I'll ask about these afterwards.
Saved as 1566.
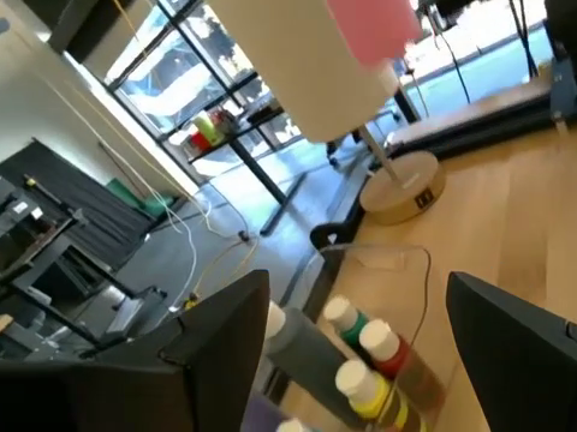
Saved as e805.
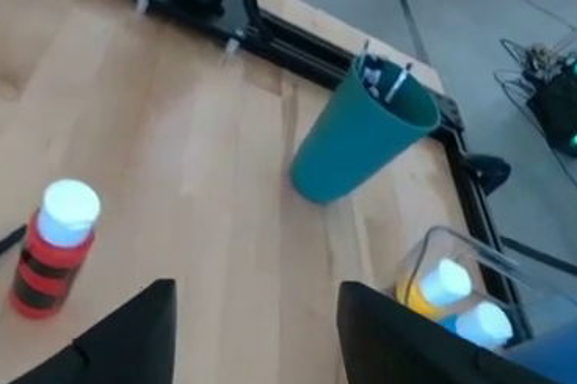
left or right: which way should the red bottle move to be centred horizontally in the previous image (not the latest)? left
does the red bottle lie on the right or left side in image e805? left
